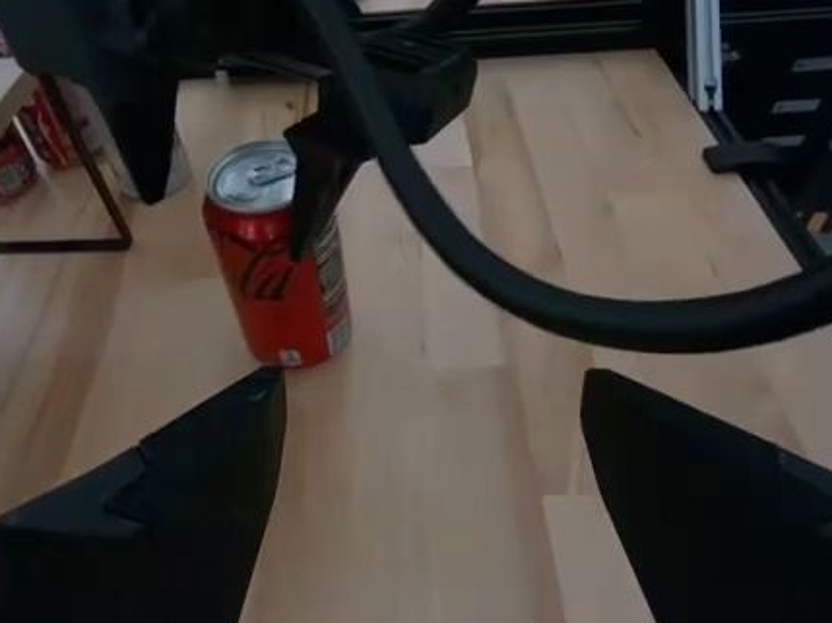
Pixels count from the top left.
Q: What's the forward offset of the red can at (276, 284) from the fingertips along the tool axis? A rough figure will do.
A: 8 inches
